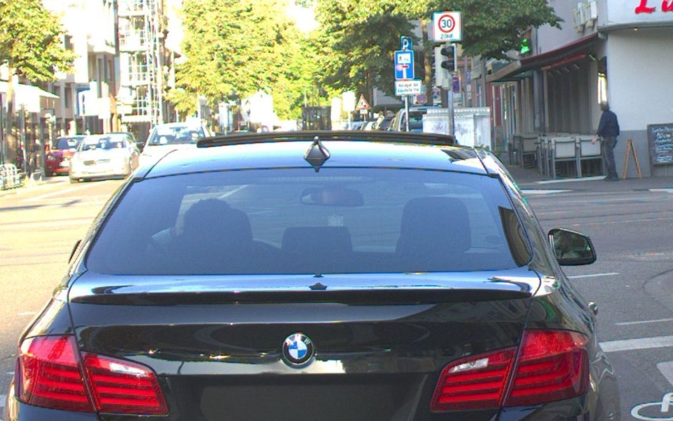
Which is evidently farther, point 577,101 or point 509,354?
point 577,101

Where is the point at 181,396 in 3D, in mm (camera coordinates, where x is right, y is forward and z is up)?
(-396, 5651, -473)

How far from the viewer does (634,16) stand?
1828 inches

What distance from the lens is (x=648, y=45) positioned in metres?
46.4

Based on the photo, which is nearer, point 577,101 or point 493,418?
point 493,418

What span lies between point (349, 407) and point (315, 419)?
118 millimetres

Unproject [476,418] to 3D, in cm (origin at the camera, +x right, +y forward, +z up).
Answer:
(37, 580, -55)

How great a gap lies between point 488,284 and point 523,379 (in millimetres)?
320

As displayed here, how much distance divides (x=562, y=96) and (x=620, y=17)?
16.8 metres

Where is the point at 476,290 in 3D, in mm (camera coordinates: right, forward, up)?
(371, 5781, -209)

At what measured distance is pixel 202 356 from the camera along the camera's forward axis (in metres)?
5.83

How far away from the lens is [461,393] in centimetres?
577

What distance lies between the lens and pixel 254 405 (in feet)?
19.2

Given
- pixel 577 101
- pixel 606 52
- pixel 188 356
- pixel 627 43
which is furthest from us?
pixel 577 101

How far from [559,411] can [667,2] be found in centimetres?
4120

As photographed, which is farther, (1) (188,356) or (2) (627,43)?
(2) (627,43)

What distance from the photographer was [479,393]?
19.1 feet

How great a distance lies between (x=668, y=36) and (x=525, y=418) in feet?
136

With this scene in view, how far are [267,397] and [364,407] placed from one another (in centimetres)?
27

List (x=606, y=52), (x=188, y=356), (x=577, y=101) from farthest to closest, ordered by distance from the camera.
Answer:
(x=577, y=101), (x=606, y=52), (x=188, y=356)

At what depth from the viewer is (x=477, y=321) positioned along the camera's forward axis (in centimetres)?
578

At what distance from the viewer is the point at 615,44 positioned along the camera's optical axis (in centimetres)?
4906

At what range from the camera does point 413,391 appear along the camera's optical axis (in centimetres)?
577
